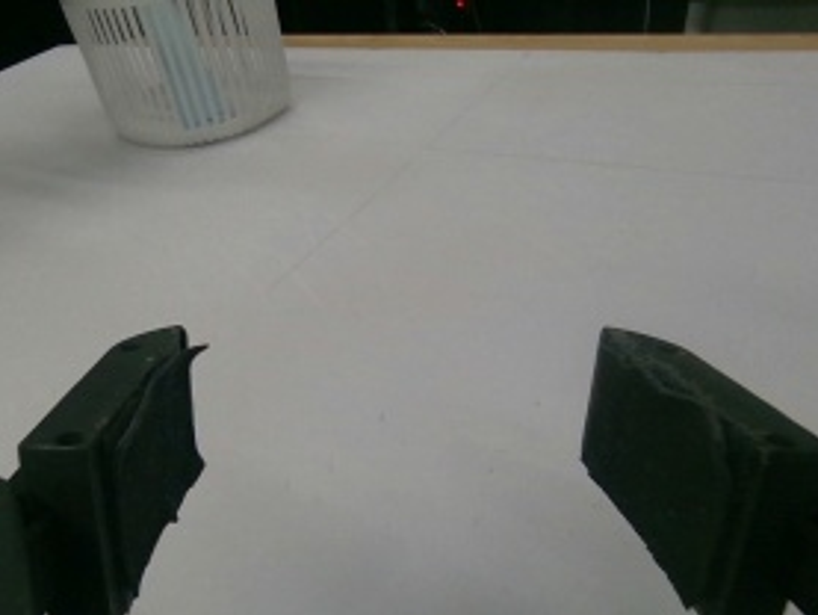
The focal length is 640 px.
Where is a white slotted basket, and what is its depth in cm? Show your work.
Position in the image: (184, 60)
Opposite edges: (90, 72), (284, 72)
Apparent span = 284 − 90 = 194 px
Real span ≈ 11.5 cm
Depth = focal length × real span ÷ apparent span = 640 × 11.5 ÷ 194 = 37.9 cm
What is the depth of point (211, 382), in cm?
21.9
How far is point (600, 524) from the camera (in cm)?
15.6
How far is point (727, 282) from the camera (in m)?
0.22
